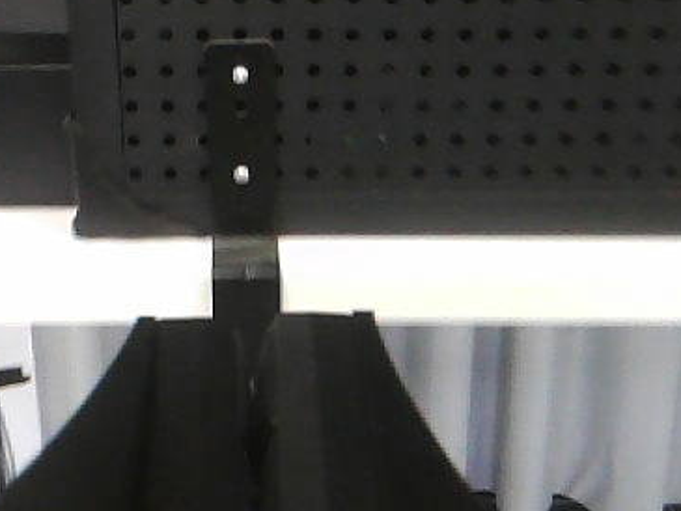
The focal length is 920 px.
Is the separation between the spot at pixel (19, 304) and the camera under 20 inches? Yes
what depth is the spot at pixel (228, 103) at About 15.2 inches
What is the depth value of the spot at pixel (588, 288)? About 16.6 inches
please estimate depth for the spot at pixel (642, 43) About 15.5 inches
Guess how far the spot at pixel (448, 435) is from the lens. About 51.7 inches
Give me the range from the camera to the spot at pixel (6, 204). About 17.2 inches
